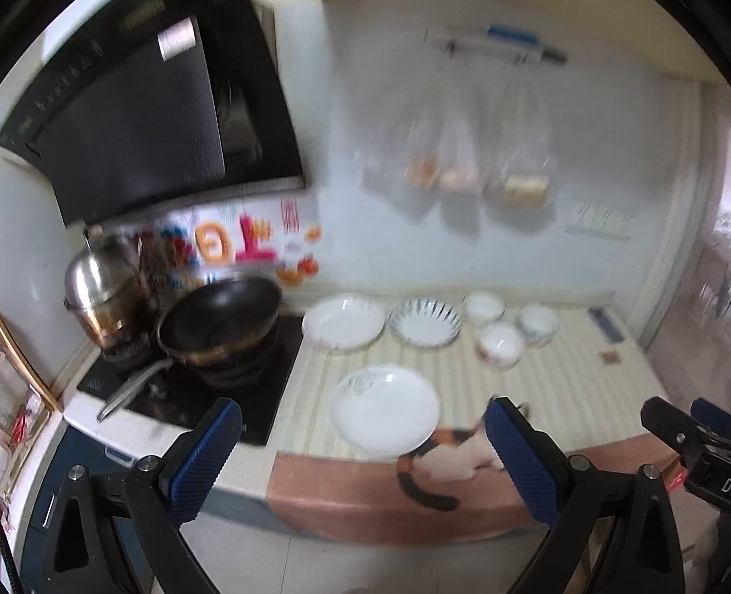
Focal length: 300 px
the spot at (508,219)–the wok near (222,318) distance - 766 mm.
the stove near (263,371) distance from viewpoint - 626 mm.
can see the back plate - True.
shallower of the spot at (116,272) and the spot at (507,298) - The spot at (116,272).
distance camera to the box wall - No box wall in this image.
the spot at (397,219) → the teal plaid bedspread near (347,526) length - Not in the image.
